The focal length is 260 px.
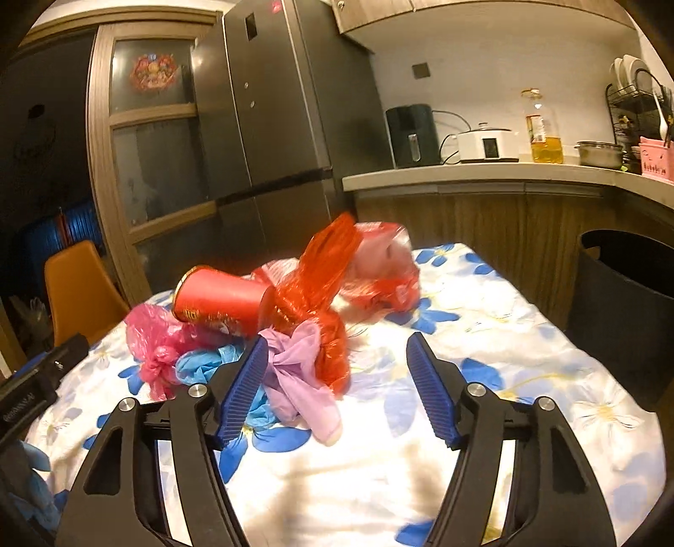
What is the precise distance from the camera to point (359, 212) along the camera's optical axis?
3.183 ft

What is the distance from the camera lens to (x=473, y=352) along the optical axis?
0.683 feet

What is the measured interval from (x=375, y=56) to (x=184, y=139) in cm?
116.9

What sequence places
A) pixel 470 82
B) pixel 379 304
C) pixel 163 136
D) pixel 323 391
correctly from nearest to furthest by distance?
pixel 323 391, pixel 379 304, pixel 470 82, pixel 163 136

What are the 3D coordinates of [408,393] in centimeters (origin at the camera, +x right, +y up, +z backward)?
(5.8, -9.3, -18.5)

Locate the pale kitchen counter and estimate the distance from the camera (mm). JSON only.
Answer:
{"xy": [476, 177], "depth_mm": 675}

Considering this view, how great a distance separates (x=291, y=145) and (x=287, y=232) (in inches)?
13.78

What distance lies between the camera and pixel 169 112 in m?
0.961

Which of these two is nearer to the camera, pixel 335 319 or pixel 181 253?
pixel 335 319

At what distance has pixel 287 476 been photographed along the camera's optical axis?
5.32 inches

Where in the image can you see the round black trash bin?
(624,303)

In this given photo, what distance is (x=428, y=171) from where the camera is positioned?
2.474 ft

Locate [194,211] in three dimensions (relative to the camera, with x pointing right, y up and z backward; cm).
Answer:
(-73.6, 34.0, -120.2)

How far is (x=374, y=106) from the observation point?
1.145 metres

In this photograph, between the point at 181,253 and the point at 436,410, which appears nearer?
the point at 436,410

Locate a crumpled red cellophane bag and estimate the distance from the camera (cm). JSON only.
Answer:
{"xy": [320, 290], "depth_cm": 22.0}

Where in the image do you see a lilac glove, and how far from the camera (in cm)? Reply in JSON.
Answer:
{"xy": [303, 375], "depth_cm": 18.2}

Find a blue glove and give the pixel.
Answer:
(211,364)

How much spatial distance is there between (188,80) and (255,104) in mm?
738

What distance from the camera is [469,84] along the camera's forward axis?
0.915 metres

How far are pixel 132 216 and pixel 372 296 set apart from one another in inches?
48.47

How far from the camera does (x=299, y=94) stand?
734mm
